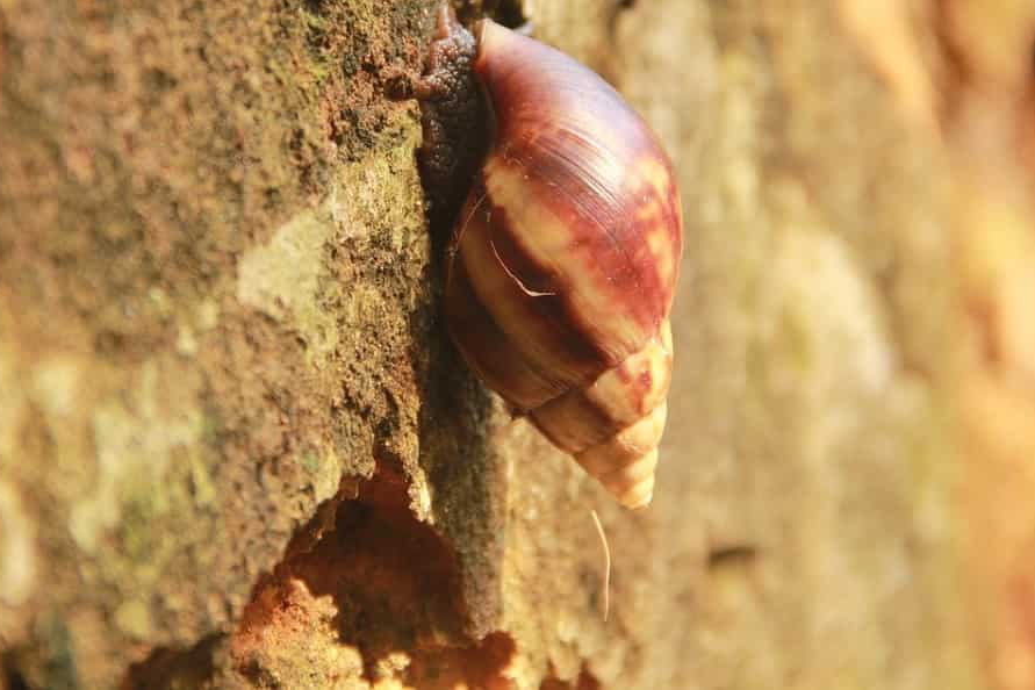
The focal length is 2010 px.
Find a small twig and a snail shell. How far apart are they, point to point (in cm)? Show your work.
Small twig: at (606, 559), depth ≈ 28.2 cm
Snail shell: at (566, 253), depth ≈ 24.4 cm
Gap across the image ≈ 4.3 cm
Depth gap = 28.2 - 24.4 = 3.8 cm
Straight-line distance = √(gap across the image² + depth gap²) = √(4.3² + 3.8²) = 5.7 cm
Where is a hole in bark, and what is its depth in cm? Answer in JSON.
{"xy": [366, 601], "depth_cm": 27.0}
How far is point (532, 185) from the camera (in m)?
0.246
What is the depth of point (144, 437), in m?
0.232
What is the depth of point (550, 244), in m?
0.244
